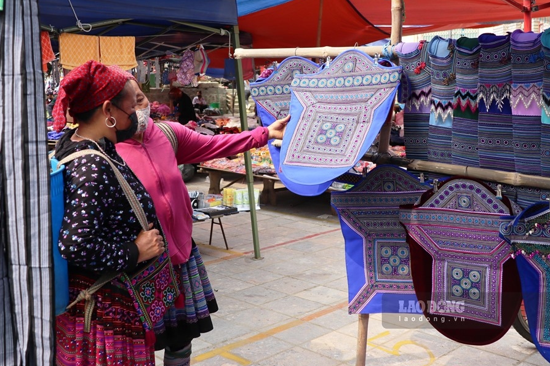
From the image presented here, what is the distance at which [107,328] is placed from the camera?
2023 mm

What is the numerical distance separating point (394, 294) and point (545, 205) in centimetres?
83

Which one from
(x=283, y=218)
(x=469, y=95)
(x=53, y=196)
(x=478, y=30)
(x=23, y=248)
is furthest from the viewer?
(x=478, y=30)

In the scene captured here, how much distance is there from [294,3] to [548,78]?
19.9ft

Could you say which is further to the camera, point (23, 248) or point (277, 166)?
point (277, 166)

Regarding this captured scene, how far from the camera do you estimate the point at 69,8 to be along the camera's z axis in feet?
15.2

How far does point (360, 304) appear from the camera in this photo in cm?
266

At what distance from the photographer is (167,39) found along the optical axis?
6830 millimetres

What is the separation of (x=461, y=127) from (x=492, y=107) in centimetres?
15

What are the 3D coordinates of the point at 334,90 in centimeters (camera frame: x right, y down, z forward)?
(27, -41, 251)

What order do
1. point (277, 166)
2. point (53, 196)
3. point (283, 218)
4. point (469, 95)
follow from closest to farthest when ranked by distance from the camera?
point (53, 196) < point (469, 95) < point (277, 166) < point (283, 218)

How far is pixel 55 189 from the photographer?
182 centimetres

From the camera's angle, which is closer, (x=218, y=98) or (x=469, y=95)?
(x=469, y=95)

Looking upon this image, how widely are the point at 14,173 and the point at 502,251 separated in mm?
1764

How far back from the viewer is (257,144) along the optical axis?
2.77 meters

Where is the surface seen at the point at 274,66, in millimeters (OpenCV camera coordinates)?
(-5, -593, 2859)

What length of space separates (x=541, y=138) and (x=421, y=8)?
6.46 meters

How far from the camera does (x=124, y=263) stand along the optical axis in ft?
6.41

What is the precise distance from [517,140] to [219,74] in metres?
10.5

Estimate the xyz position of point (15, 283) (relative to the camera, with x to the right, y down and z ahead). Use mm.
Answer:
(-681, 263, 1484)

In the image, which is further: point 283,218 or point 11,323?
point 283,218

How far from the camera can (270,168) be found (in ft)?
26.9

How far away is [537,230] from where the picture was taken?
80.8 inches
